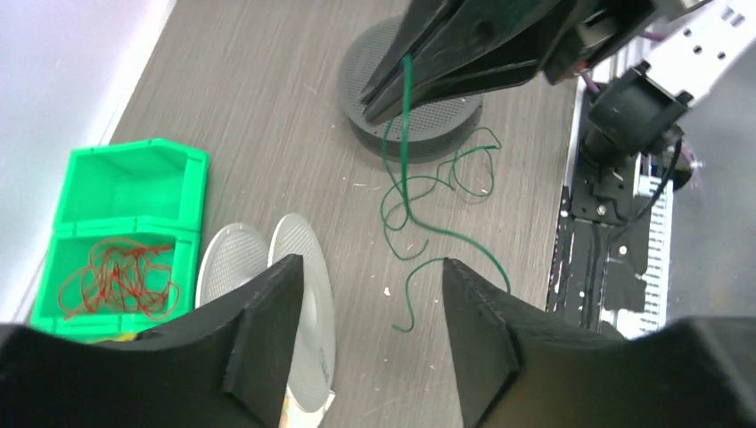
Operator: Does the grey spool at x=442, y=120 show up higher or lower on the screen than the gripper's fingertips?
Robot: Higher.
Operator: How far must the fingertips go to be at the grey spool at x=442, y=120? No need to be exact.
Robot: 37 centimeters.
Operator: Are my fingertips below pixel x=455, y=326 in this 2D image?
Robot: No.
